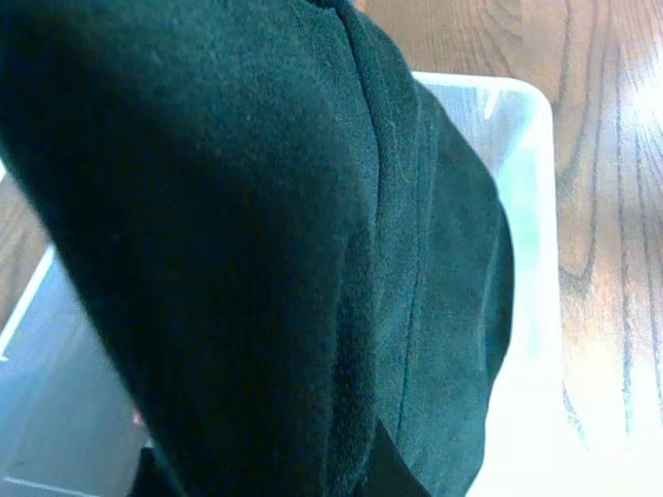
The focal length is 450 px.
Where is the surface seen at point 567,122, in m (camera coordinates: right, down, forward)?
(0.225, -0.121, 0.448)

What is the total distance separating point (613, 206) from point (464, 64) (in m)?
0.212

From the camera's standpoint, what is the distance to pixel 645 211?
0.395 metres

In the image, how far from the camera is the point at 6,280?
0.391 m

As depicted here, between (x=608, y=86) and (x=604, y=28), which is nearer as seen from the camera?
(x=608, y=86)

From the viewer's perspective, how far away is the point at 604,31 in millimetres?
510

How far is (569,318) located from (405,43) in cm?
34.3

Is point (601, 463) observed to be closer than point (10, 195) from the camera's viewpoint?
Yes

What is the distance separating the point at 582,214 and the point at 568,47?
0.712 feet

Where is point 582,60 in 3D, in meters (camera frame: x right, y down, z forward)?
(0.261, -0.197, 0.489)

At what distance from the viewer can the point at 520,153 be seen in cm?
29.2

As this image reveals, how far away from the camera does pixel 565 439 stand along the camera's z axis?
1.022 ft

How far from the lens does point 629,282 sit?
0.365 metres

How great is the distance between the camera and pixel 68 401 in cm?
25.5

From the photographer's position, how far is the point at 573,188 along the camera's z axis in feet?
1.347

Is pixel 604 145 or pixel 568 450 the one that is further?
pixel 604 145
